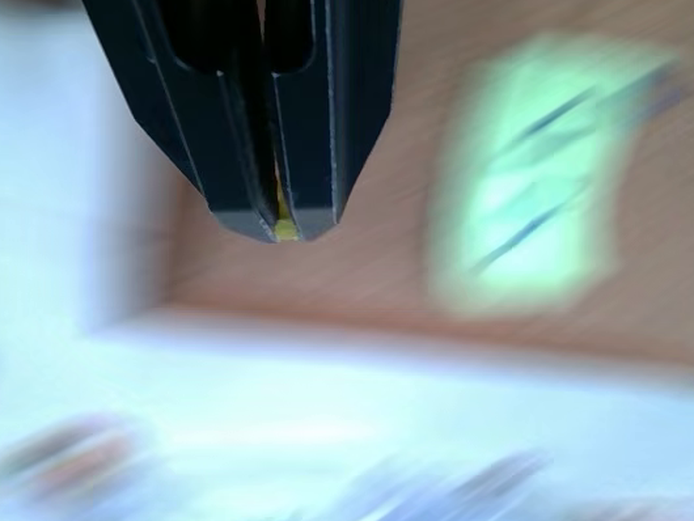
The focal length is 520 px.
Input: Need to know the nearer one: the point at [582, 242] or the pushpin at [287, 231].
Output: pushpin at [287, 231]
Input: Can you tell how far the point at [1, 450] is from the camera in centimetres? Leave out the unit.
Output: 25.3
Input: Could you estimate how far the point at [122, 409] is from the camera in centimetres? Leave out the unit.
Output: 24.6
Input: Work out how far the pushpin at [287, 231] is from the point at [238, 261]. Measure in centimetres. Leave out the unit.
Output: 9.4
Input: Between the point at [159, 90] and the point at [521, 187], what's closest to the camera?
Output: point at [159, 90]
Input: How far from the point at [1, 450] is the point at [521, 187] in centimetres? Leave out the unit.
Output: 26.8
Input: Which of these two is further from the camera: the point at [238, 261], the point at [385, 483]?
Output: point at [385, 483]
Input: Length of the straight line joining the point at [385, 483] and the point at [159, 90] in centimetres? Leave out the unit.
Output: 35.8
